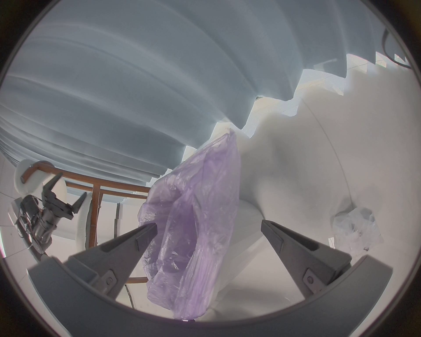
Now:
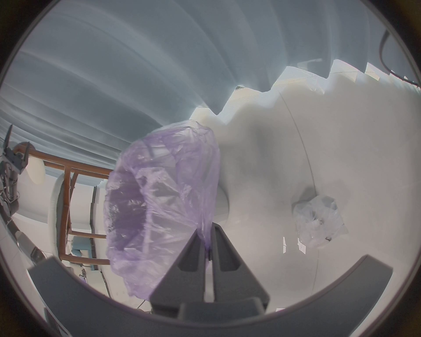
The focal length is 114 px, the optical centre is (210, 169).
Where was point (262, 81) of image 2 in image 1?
[285, 90]
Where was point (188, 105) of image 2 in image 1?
[208, 122]
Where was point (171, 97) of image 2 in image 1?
[191, 116]
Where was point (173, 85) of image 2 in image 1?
[191, 103]
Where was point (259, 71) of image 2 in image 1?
[280, 79]
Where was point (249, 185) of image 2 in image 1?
[284, 202]
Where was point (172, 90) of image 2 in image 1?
[191, 108]
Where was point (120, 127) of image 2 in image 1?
[142, 149]
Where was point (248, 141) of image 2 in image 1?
[278, 154]
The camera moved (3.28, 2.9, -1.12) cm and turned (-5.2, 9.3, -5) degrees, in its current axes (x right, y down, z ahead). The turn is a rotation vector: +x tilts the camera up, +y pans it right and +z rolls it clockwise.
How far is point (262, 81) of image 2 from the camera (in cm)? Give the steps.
Match in image 1: (285, 90)
Lens distortion: too large to triangulate
Estimated depth ≈ 26.0 cm
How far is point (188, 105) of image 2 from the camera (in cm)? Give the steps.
Match in image 1: (208, 122)
Lens distortion: too large to triangulate
Estimated depth ≈ 42.2 cm
